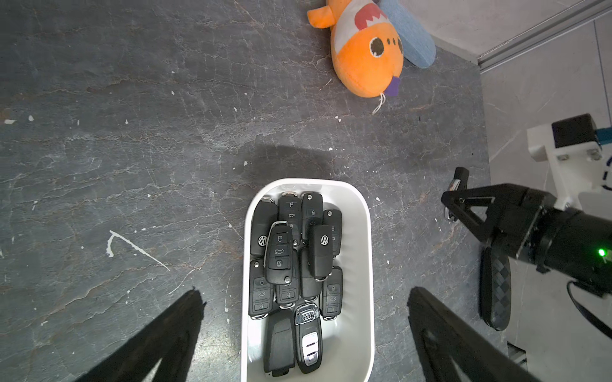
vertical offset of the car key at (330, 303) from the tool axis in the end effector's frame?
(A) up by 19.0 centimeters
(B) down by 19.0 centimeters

(B)

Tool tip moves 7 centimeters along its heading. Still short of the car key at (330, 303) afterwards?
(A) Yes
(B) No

(A)

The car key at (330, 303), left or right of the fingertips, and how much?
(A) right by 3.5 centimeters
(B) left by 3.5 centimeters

(A)

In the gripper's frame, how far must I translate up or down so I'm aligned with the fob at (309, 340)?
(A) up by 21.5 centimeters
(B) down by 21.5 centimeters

(B)

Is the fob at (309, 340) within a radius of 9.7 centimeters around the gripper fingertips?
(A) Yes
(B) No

(B)

